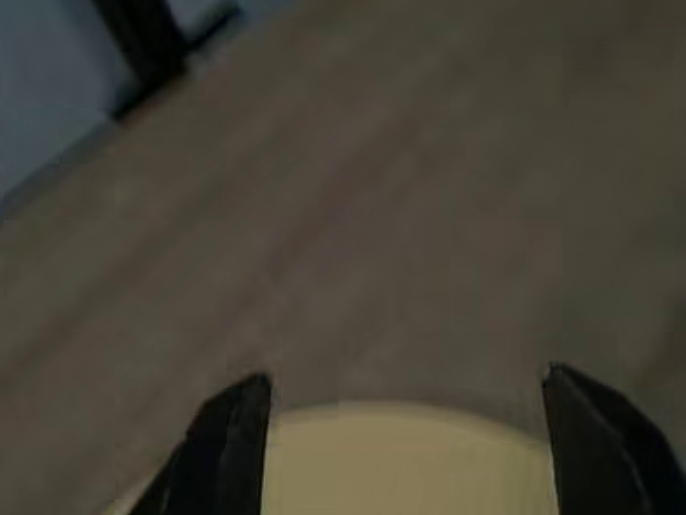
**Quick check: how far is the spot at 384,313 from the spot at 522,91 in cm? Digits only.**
15.5

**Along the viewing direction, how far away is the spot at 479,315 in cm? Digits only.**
25.4

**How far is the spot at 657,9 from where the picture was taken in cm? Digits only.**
37.9

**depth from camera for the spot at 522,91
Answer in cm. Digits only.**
35.9

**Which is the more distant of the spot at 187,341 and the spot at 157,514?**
spot at 187,341

